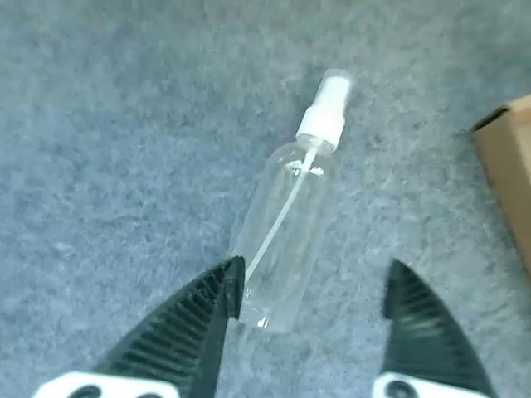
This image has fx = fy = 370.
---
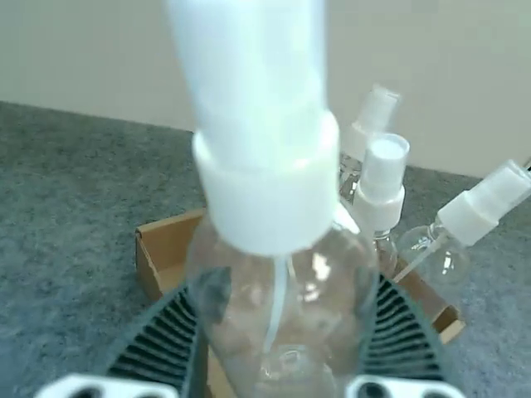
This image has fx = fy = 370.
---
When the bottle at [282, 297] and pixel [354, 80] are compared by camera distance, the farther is pixel [354, 80].
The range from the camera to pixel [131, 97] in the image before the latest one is 237 mm.
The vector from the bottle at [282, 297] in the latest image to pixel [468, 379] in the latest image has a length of 236 mm.
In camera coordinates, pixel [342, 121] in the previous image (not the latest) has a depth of 203 mm.
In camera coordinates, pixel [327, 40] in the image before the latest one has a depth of 226 mm.
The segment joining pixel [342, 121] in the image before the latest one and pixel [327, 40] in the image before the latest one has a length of 58 mm.
